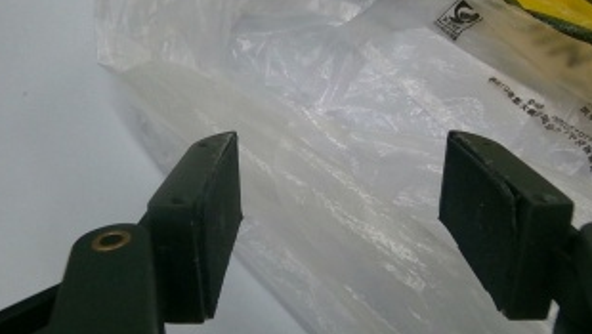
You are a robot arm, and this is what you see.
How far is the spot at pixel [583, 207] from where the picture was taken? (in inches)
4.8 in

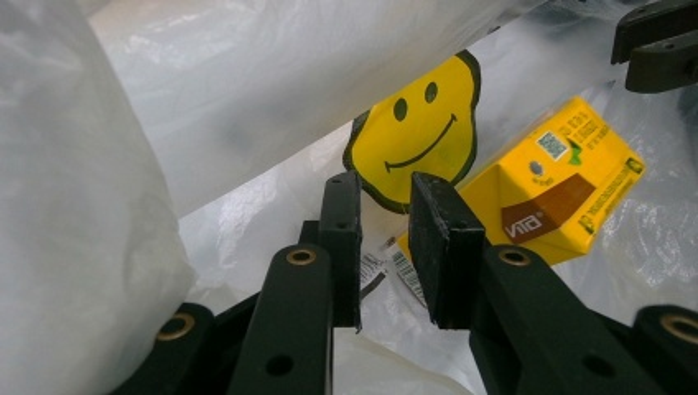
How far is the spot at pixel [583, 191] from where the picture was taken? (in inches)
4.7 in

